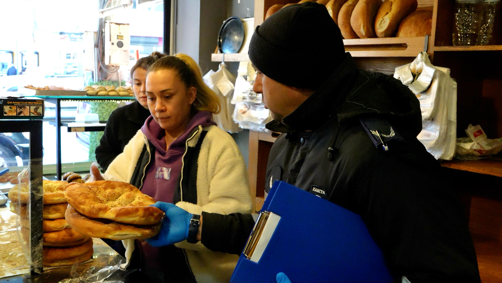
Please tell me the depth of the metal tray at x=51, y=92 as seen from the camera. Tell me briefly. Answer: It's about 3.77 metres away.
